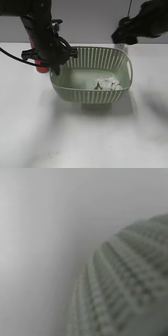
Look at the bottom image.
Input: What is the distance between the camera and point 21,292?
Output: Somewhere near 19.3 centimeters.
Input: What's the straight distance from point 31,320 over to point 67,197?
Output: The distance is about 6.7 centimeters.
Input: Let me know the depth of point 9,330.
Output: Approximately 19.4 centimeters.
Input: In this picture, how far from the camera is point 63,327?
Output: Maybe 19.7 centimeters.
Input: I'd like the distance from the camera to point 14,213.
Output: Depth: 18.9 centimeters.
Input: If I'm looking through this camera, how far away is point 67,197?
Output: Around 19.1 centimeters.
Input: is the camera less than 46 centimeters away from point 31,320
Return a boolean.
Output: True
